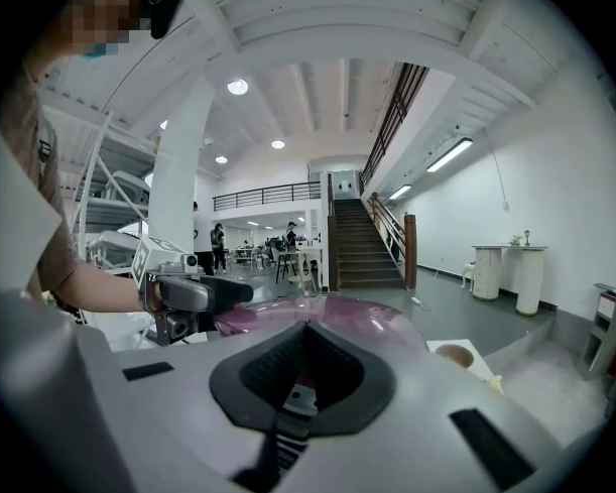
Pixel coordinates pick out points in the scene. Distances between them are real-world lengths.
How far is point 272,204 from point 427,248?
6.35 metres

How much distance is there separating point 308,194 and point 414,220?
5.38m

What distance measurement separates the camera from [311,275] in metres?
2.47

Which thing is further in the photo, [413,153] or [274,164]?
[274,164]

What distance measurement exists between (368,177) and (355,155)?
2409 millimetres

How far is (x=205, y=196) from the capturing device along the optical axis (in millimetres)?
6906

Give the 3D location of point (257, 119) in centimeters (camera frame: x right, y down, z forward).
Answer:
(-213.9, -538.2, 518.6)

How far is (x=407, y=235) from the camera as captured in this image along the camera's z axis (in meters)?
2.32

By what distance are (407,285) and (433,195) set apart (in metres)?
2.53

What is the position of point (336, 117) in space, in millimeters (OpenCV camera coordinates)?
(1235, -5713, 5498)

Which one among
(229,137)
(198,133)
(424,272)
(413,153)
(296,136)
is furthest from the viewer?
(296,136)

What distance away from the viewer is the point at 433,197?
3.08 m

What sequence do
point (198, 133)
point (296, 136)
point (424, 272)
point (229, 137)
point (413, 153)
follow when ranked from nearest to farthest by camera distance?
1. point (198, 133)
2. point (413, 153)
3. point (424, 272)
4. point (229, 137)
5. point (296, 136)

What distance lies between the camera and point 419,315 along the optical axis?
4.764 ft

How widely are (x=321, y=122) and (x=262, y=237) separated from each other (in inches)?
249.03

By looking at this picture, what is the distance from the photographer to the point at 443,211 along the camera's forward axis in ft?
9.14

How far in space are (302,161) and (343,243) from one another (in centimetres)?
524.9

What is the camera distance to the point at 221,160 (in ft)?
21.58

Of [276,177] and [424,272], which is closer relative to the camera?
[424,272]

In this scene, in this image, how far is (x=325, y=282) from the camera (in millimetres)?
2632

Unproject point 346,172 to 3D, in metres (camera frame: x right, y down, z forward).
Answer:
(1.930, -3.728, 7.144)

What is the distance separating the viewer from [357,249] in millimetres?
3470
